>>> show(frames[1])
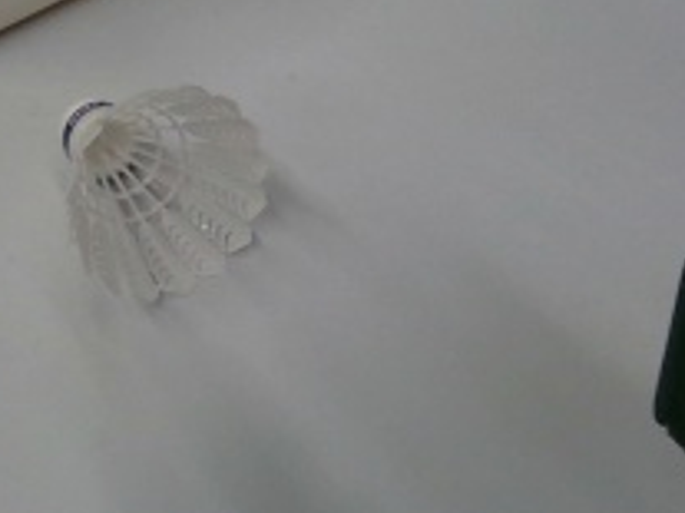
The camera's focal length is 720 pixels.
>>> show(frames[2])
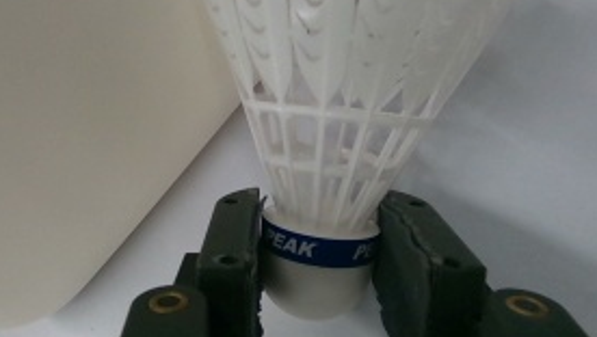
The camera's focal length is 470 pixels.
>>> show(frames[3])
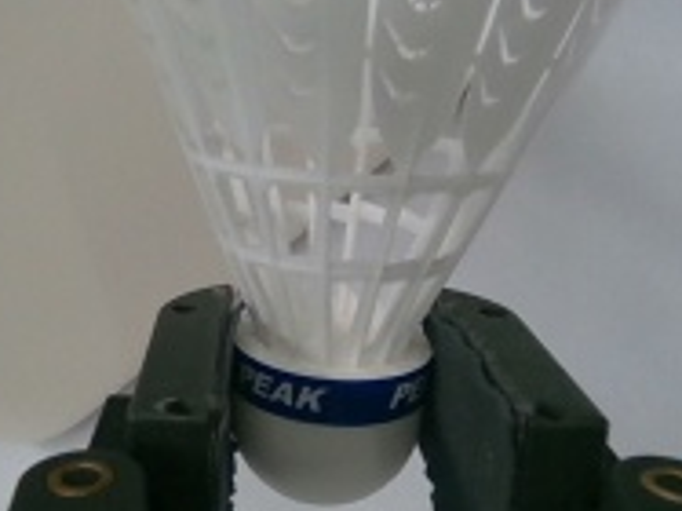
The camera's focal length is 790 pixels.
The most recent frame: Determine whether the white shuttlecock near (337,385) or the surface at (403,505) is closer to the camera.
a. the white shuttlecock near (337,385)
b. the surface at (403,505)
a. the white shuttlecock near (337,385)
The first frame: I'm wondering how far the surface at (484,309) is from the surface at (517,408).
30 mm
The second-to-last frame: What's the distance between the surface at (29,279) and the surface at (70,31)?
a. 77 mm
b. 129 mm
a. 77 mm
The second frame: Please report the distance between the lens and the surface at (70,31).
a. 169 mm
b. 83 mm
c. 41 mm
b. 83 mm
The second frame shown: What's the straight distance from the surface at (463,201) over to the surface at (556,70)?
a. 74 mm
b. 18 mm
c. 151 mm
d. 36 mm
d. 36 mm
